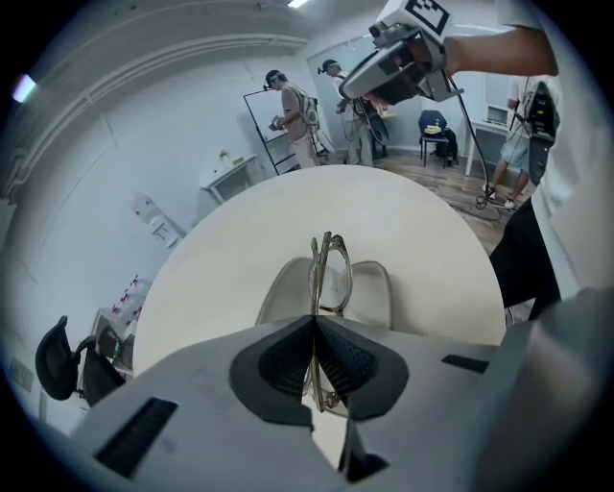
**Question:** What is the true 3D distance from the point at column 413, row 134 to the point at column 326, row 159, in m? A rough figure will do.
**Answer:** roughly 1.9 m

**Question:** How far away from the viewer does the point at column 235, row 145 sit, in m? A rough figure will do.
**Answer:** Estimated at 2.0 m.

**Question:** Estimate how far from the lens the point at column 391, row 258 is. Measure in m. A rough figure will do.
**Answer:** 0.2 m, roughly.

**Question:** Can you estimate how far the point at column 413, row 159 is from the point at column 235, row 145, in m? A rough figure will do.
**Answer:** Just about 3.1 m.

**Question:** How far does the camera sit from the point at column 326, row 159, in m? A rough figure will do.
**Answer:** Around 3.0 m.

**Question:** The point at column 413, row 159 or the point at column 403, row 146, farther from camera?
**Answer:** The more distant is the point at column 403, row 146.

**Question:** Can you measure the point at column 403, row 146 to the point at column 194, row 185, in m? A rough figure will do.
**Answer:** I get 3.9 m.

